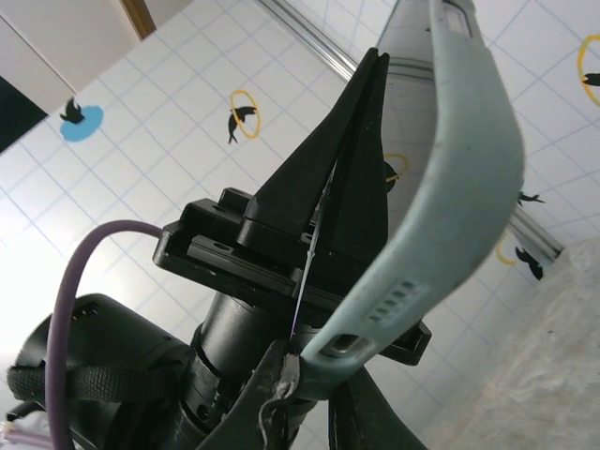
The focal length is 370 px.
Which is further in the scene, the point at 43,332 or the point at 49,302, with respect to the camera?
the point at 49,302

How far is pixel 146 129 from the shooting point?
0.757m

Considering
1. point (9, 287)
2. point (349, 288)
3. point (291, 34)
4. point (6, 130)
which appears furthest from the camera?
point (6, 130)

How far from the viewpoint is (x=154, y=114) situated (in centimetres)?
76.4

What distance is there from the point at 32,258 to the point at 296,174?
0.771 metres

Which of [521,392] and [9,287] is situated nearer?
[521,392]

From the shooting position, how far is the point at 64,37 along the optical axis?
5.924ft

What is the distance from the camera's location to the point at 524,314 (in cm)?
65.4

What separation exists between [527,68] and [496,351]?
1.515 feet

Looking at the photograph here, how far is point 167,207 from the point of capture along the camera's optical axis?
73.2 cm

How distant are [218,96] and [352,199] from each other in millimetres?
741

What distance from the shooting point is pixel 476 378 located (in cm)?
62.3

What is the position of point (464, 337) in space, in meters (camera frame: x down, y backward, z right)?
(0.224, -0.731, 0.323)

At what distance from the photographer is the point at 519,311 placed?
0.669 metres

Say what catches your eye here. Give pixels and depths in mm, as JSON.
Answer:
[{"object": "phone case", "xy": [469, 187], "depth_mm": 37}]

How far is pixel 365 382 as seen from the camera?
0.069 m

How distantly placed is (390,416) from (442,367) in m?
0.748

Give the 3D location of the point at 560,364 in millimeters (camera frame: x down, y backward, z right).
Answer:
(189, -495, 350)
